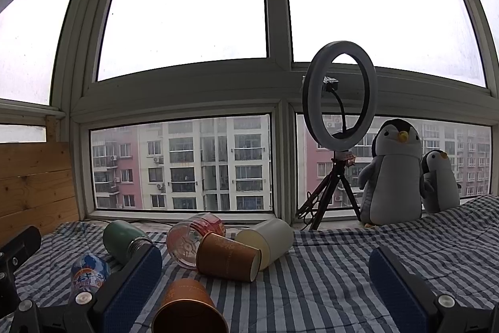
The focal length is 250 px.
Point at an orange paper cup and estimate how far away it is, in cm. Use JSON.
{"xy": [188, 322], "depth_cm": 22.4}
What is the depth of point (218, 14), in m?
0.637
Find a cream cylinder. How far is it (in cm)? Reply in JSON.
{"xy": [268, 245], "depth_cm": 37.7}
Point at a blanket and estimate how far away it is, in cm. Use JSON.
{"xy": [343, 318], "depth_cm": 24.5}
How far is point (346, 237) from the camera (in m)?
0.504
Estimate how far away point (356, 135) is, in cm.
57.2
